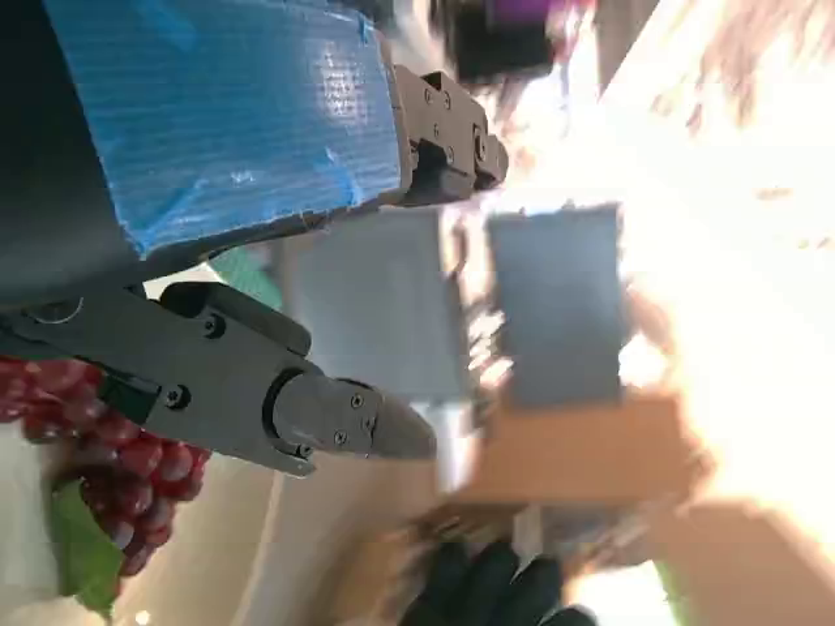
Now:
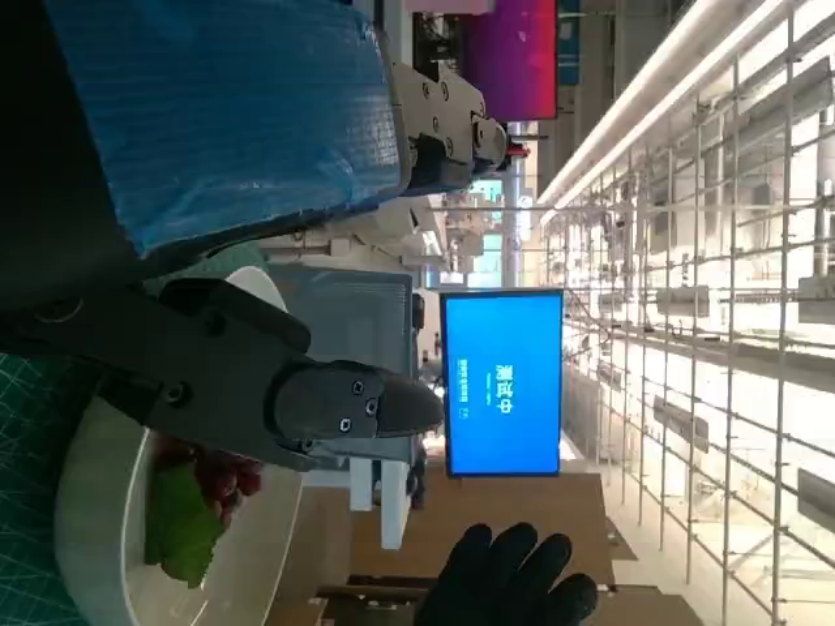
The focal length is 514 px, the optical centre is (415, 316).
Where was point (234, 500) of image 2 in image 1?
[152, 515]
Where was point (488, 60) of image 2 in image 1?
out of view
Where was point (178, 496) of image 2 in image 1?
[71, 521]
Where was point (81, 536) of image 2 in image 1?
out of view
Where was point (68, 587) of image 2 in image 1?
out of view
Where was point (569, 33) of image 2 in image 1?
out of view
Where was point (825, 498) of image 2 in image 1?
out of view
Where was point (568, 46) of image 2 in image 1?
out of view
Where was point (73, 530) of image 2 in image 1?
out of view
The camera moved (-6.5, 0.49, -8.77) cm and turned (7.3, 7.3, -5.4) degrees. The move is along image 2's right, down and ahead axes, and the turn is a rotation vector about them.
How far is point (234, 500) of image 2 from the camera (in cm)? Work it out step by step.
In image 1: (152, 515)
Lens distortion: small
Corrected for the turn = (152, 515) rotated by (-7.3, -7.3, 5.4) degrees = (19, 582)
Disparity in x = 19 - 234 = -215 px
Pixels from centre = 19 - 415 = -396 px
Depth = (focal length * move right - pixels from centre * move ahead) / disparity = (514 * (-6.5) - (-396) * (-8.77)) / (-215) = (-3341 - 3472.92) / (-215) = -6813.92 / (-215) = 31.7 cm
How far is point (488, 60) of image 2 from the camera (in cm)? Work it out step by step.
In image 1: out of view, so can't triangulate
Depth by eye ~ 177.4 cm
